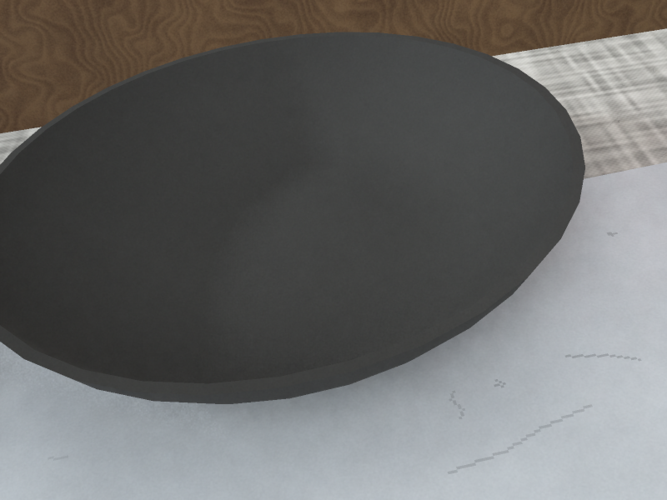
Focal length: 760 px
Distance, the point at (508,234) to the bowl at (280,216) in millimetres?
78 mm
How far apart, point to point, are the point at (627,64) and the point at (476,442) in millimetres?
197 mm
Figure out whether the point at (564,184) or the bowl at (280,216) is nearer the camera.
The point at (564,184)
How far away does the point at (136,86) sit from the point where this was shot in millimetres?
272 mm
